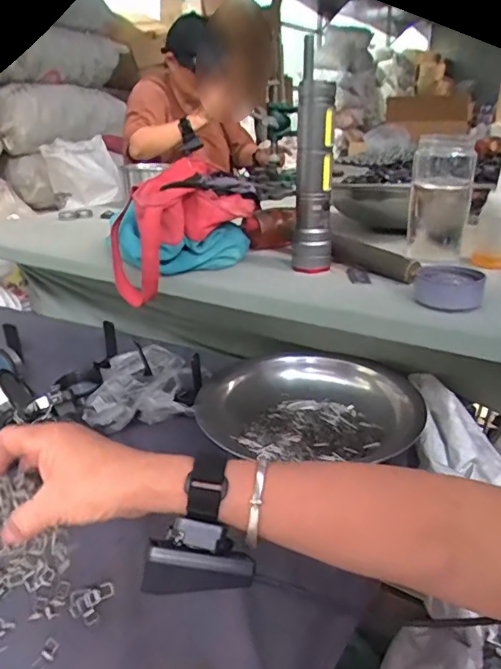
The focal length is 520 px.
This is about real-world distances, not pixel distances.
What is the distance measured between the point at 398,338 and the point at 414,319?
0.024 m

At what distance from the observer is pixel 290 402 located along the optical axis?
68.8 centimetres

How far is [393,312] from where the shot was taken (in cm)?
52.3

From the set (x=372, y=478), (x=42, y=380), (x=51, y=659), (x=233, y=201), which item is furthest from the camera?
(x=42, y=380)

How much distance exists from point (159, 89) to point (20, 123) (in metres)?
1.456

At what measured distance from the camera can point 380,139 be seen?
6.914 feet

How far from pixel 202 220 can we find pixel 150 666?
1.418 feet

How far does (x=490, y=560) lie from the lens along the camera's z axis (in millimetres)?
301

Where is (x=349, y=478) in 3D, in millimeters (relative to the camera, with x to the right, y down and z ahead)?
(65, 94, 335)

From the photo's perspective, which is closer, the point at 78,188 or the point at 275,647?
the point at 275,647

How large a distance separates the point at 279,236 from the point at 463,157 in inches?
10.04

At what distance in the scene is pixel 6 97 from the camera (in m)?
2.481

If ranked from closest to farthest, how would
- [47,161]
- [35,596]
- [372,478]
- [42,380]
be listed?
[372,478]
[35,596]
[42,380]
[47,161]

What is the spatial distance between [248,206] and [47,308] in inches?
22.10

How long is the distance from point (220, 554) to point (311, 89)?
0.481 metres

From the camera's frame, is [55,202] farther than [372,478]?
Yes

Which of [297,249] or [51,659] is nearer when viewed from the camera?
[51,659]

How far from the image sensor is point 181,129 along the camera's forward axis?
1.389 m

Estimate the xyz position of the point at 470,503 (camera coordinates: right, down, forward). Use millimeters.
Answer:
(135, 104, 316)

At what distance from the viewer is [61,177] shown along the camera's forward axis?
2.530 m

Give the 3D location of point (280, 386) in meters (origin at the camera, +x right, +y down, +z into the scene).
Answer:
(0.041, 0.070, 0.695)

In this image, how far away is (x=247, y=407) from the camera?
2.247ft

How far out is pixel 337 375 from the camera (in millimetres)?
681
